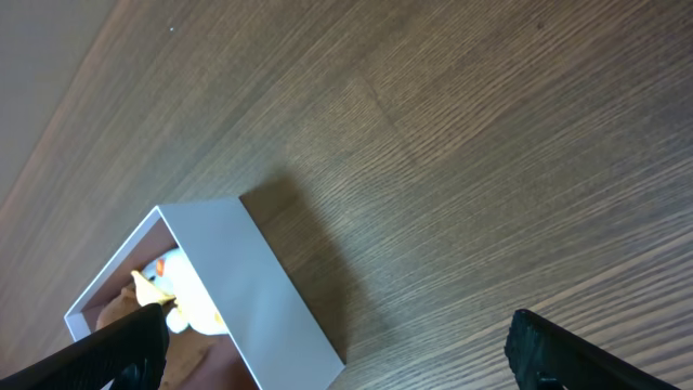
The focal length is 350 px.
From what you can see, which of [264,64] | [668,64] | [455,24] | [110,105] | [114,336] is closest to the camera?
[114,336]

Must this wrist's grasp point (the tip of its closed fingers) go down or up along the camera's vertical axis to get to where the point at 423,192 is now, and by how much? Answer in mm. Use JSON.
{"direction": "up", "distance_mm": 36}

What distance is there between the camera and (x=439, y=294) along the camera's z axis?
269 millimetres

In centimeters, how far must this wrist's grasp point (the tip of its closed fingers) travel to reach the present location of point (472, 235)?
18.7

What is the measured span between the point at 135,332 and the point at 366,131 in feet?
0.762

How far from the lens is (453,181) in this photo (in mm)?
259

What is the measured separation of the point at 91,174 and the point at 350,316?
0.395 m

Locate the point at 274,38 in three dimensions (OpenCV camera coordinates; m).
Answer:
(-0.063, -0.142, 0.320)

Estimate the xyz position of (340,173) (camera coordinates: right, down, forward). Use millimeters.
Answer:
(-2, -17, 299)

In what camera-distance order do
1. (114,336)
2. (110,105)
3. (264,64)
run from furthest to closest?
1. (110,105)
2. (264,64)
3. (114,336)

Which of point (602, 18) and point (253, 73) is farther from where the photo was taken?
point (253, 73)

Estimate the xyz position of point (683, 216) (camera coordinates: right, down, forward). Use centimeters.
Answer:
(19.9, 1.3, 20.4)

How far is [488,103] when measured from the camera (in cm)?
24.5

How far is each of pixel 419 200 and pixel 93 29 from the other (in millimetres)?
455

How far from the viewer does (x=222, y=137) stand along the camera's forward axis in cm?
35.5

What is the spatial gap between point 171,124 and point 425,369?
35.2 centimetres

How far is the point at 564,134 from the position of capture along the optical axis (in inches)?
8.93

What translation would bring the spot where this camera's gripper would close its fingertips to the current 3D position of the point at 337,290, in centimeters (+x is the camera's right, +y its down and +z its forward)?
(-0.5, 5.0, 21.3)

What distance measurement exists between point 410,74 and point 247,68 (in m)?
0.161

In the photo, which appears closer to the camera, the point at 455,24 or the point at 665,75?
the point at 665,75

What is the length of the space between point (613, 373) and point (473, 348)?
0.222m

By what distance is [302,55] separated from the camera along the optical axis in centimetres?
30.8

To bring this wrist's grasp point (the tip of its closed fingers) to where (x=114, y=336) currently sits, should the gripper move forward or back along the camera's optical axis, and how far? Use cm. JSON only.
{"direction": "back", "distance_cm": 2.2}

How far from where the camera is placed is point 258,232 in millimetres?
336

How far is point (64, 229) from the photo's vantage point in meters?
0.497

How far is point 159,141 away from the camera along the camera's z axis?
1.299 feet
